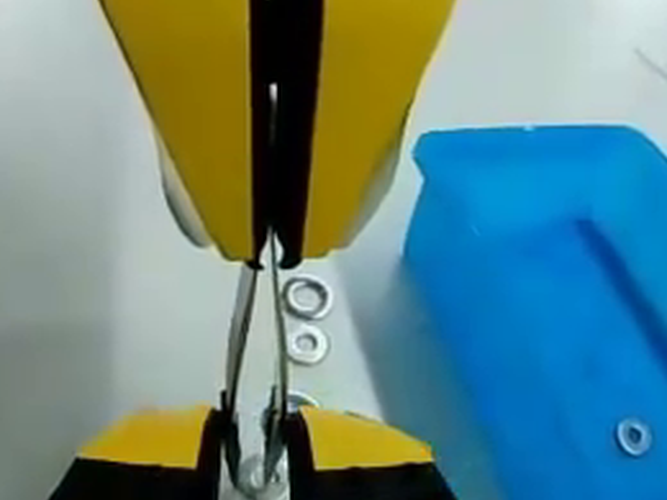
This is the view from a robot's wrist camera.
Give me the difference in range between the surface at (496, 91) and the surface at (599, 432), the first being farther. Answer: 15.8 cm
Please report the distance between the lens and the container located at (645, 337). Answer: 20.0 cm
So how far away from us is the surface at (591, 80) in this picture? Answer: 36.6 cm
Distance from camera: which is greater, the surface at (98, 160) or the surface at (106, 411)? Answer: The surface at (98, 160)
Of the two, the surface at (652, 416) and the surface at (85, 124), which is closest to the camera? Answer: The surface at (652, 416)
